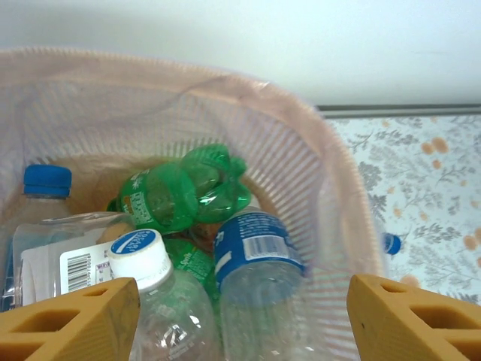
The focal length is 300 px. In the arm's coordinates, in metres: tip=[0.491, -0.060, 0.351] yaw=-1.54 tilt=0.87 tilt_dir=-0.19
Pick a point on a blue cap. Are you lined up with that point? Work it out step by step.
Blue cap: pixel (47, 180)
Spot straight below the gripper: (204, 299)
Error right in the image ≈ -0.116 m
Error up in the image ≈ 0.084 m
Image right, in the arm's axes = (cos(yaw), sin(yaw)) = (cos(-1.54), sin(-1.54)) = (0.031, -1.000)
Image up, in the arm's axes = (-sin(yaw), cos(yaw)) = (1.000, 0.031)
Move = error right · image right + error up · image up = -0.116 · (0.031, -1.000) + 0.084 · (1.000, 0.031) = (0.080, 0.119) m
Goal = tip + move = (0.491, -0.060) + (0.080, 0.119) = (0.571, 0.059) m
Length of the move = √(0.080² + 0.119²) = 0.143 m
Lined up (within 0.02 m)? 0.143 ≥ 0.02, so no
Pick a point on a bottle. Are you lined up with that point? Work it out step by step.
Bottle: pixel (176, 327)
Spot straight below the gripper: (204, 299)
Error right in the image ≈ -0.016 m
Error up in the image ≈ -0.015 m
Image right, in the arm's axes = (cos(yaw), sin(yaw)) = (cos(-1.54), sin(-1.54)) = (0.031, -1.000)
Image up, in the arm's axes = (-sin(yaw), cos(yaw)) = (1.000, 0.031)
Move = error right · image right + error up · image up = -0.016 · (0.031, -1.000) + (-0.015) · (1.000, 0.031) = (-0.015, 0.016) m
Goal = tip + move = (0.491, -0.060) + (-0.015, 0.016) = (0.476, -0.044) m
Length of the move = √((-0.015)² + 0.016²) = 0.022 m
Lined up (within 0.02 m)? 0.022 ≥ 0.02, so no
